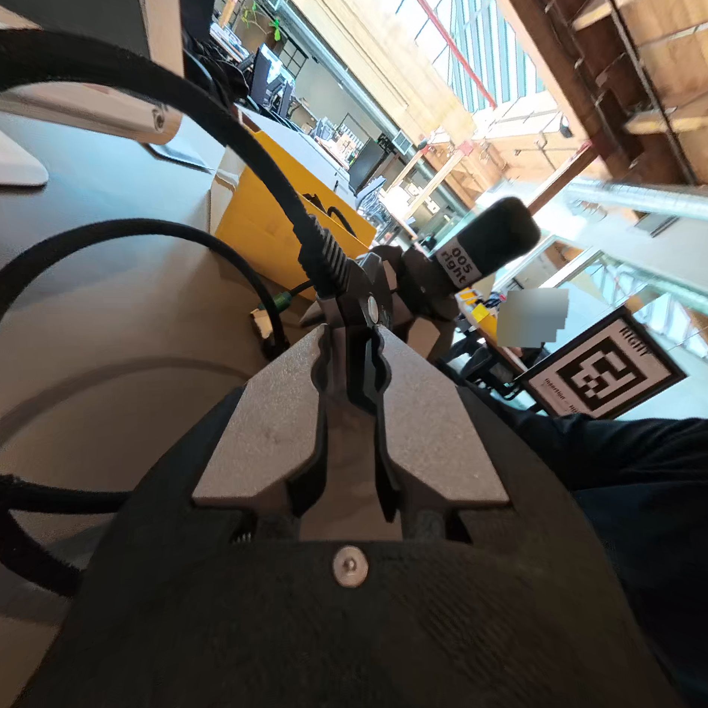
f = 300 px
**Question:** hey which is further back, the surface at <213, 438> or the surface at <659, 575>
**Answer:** the surface at <659, 575>

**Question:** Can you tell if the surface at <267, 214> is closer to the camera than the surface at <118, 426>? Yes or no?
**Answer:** no

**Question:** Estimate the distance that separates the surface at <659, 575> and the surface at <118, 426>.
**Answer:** around 428 mm

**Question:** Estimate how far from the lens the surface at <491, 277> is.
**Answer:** around 2458 mm

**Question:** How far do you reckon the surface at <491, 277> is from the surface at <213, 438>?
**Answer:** around 2720 mm

